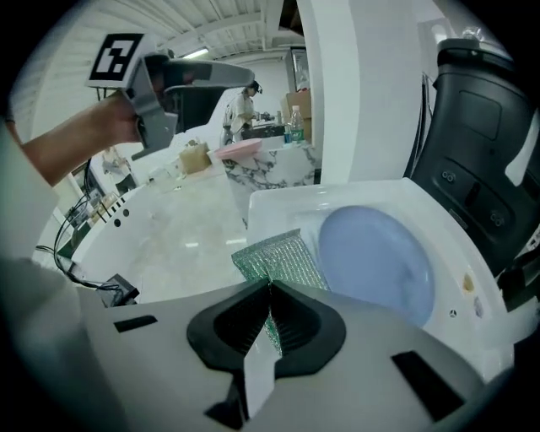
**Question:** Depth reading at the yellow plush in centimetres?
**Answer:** yellow plush not found

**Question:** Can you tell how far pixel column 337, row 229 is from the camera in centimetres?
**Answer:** 24.4 centimeters

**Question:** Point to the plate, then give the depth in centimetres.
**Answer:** column 375, row 262, 19.7 centimeters

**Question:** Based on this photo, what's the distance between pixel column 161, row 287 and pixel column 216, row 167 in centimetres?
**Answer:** 282.7 centimeters

